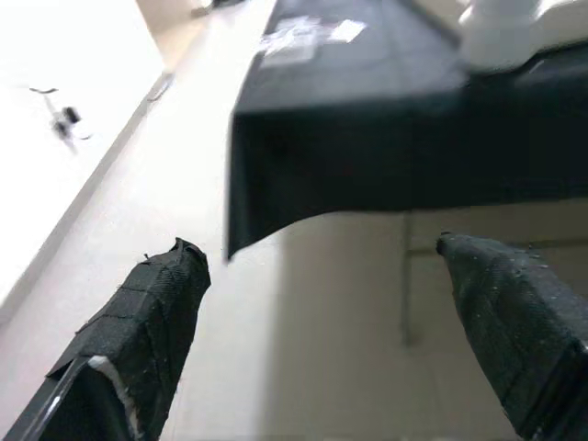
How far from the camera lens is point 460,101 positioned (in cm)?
25.8

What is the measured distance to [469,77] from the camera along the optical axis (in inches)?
10.15

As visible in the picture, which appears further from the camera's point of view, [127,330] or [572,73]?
[572,73]

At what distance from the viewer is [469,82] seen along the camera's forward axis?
10.09 inches

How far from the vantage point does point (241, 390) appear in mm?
823

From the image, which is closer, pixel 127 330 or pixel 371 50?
pixel 127 330

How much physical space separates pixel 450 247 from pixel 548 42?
0.239 meters

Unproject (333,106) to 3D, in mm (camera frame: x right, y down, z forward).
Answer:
(32, -88, 279)

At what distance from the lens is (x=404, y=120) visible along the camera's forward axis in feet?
0.893

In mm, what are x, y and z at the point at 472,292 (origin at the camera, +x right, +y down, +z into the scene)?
(43, 17, 85)

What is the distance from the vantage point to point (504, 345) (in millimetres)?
73

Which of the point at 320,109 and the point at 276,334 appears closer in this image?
the point at 320,109

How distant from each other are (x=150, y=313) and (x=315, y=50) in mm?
334

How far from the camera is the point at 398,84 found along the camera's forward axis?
0.893ft

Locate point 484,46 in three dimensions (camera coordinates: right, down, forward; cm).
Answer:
(13.8, -12.4, 25.7)

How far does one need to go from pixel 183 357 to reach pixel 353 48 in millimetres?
323

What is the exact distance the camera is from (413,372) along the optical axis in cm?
77.1

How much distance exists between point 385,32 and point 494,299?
0.330m

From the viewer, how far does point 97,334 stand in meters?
0.062

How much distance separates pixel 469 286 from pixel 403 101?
21.2cm

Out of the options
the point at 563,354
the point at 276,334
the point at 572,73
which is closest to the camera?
the point at 563,354

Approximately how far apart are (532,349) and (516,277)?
1.5 cm

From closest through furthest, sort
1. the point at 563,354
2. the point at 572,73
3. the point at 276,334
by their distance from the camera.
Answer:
the point at 563,354, the point at 572,73, the point at 276,334
